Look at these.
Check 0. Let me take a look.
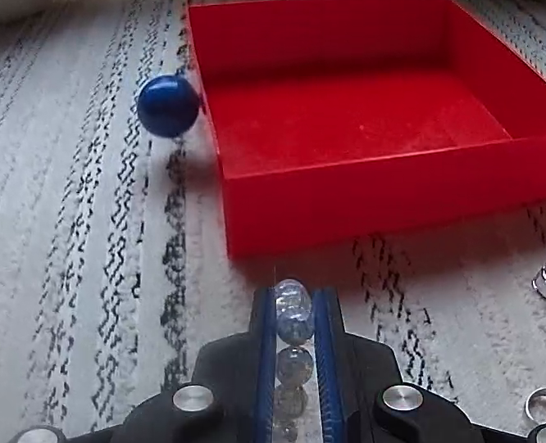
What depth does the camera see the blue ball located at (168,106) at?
Around 250 mm
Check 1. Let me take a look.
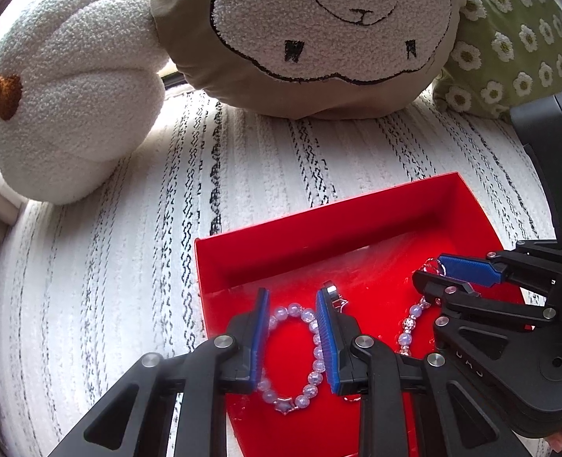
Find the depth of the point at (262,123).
Around 267 mm
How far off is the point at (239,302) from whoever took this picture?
Around 171 mm
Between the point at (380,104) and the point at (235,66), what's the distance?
Around 162 mm
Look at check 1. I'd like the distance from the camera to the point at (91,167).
Around 209 mm
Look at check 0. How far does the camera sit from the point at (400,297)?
Around 221 mm
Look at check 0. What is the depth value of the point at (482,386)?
Around 189 mm
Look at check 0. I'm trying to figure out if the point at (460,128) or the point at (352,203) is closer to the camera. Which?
The point at (352,203)
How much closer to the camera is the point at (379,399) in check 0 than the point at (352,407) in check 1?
47 mm
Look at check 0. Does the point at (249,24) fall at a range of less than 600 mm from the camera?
Yes
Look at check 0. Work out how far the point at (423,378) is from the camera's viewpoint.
Around 193 mm
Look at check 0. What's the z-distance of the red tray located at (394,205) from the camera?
Around 227 mm
